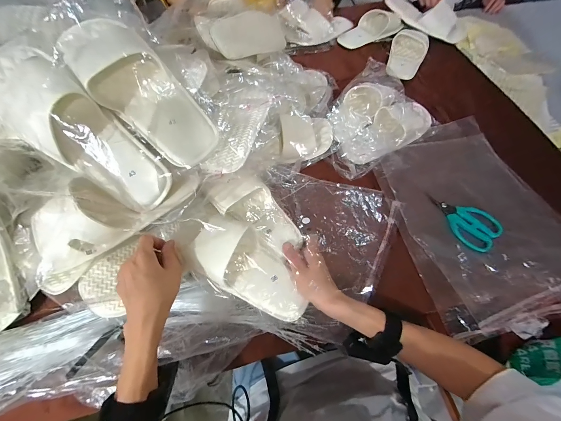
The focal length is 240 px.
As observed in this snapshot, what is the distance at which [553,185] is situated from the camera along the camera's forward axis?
0.657 meters

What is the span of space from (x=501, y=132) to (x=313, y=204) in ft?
2.104

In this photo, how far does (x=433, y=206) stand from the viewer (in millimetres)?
488

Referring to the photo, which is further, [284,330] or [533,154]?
[533,154]

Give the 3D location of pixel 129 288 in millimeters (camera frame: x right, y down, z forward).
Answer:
(-188, 97, 298)

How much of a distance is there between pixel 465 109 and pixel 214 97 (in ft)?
2.120

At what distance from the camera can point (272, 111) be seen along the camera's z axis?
1.707ft

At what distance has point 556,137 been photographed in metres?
0.743

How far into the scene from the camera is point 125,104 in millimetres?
351

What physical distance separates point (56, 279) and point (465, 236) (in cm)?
69.0

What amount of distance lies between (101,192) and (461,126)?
0.750 meters

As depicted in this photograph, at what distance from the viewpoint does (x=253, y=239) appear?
401 mm

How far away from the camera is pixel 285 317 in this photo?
337 millimetres

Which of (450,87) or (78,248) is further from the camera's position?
(450,87)

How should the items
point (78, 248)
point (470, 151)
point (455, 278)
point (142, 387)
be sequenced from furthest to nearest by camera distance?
point (470, 151), point (455, 278), point (78, 248), point (142, 387)

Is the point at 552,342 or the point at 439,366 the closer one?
the point at 439,366

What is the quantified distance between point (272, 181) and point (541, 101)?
94.8cm

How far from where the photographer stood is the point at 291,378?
526mm

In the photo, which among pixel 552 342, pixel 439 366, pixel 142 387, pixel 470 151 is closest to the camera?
pixel 142 387

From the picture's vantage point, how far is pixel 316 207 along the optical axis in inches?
17.81

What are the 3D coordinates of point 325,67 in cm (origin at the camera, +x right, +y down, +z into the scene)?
(13.5, -43.0, 73.2)

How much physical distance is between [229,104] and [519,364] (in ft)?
3.072

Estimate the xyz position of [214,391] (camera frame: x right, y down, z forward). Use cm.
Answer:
(-27.0, 74.0, 98.6)
